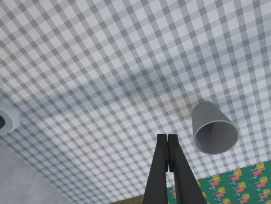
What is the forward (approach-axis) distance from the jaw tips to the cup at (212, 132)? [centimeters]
22.4 cm in the pointing direction.
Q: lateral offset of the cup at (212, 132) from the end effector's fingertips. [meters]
0.129 m right to line up with the cup at (212, 132).
